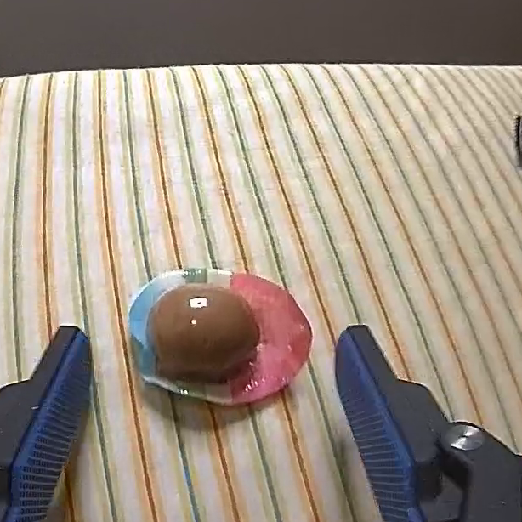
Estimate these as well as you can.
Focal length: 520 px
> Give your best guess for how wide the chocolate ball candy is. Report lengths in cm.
2.8 cm.
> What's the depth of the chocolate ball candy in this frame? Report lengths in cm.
12.4 cm.
